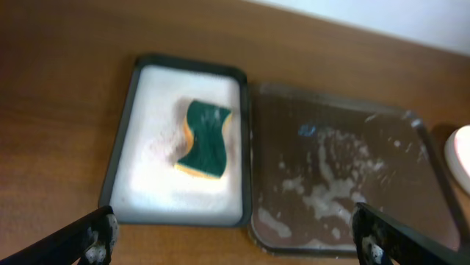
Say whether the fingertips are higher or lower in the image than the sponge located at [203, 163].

lower

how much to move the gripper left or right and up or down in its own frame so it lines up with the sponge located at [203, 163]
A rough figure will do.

left by 2 inches; down by 4 inches

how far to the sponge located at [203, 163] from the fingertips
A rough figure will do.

10 inches

